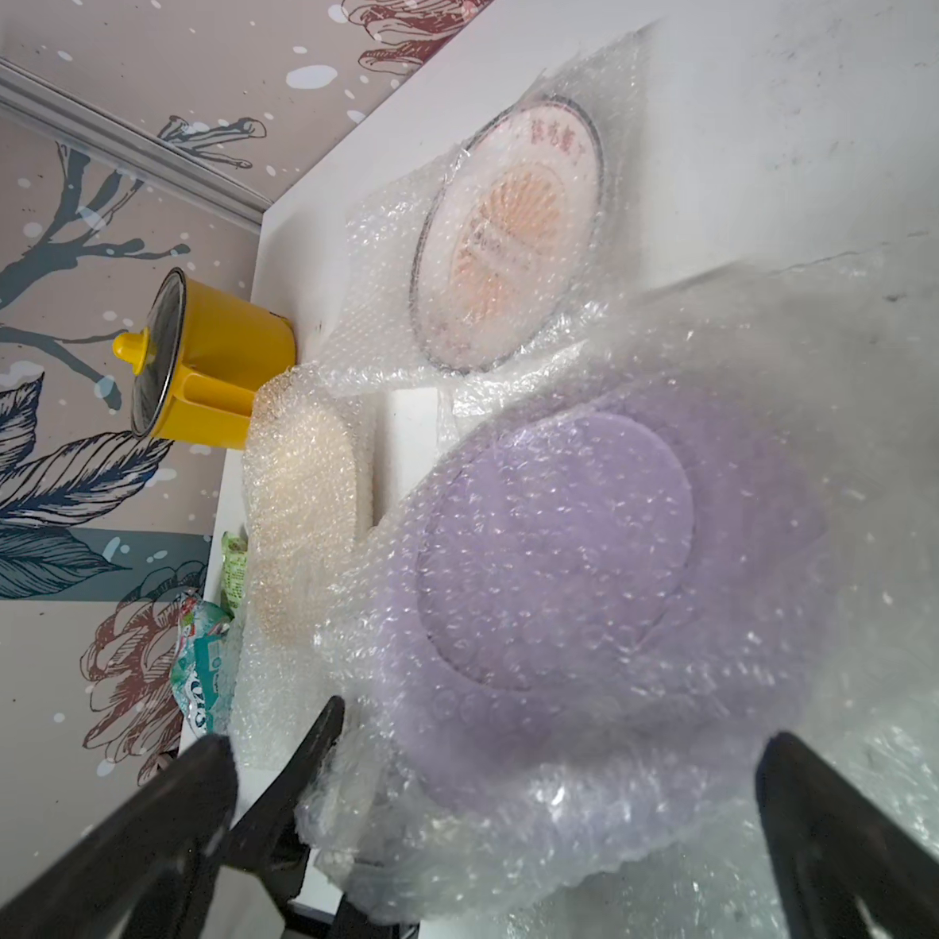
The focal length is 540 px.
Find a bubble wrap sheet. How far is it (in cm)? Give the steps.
Position in the image: (492, 245)
Edges: (319, 371), (639, 150)
Apparent size = √((639 - 319)² + (371 - 150)²) = 389 px
Real size ≈ 26.8 cm
Distance = focal length · real size / apparent size = 540 · 26.8 / 389 = 37.2 cm
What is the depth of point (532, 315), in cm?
32.6
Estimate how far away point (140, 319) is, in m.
0.720
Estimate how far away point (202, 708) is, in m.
0.556
